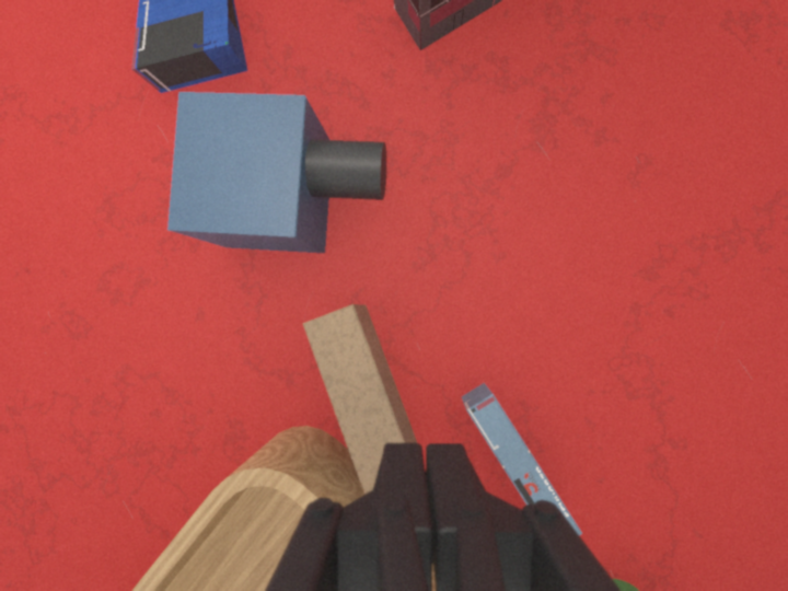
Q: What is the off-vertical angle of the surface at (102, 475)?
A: 90 degrees
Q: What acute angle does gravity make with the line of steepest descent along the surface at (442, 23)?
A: 0 degrees
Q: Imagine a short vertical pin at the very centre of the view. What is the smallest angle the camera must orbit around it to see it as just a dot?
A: 5 degrees
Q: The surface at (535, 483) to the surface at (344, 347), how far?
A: 11.1 cm
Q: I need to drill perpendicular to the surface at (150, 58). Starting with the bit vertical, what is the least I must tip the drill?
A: 18 degrees
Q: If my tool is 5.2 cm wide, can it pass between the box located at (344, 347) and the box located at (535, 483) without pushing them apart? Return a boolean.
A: false
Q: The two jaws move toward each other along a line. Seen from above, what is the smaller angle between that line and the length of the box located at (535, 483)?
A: 57 degrees
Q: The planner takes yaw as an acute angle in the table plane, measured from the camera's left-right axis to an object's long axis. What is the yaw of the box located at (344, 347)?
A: 69 degrees
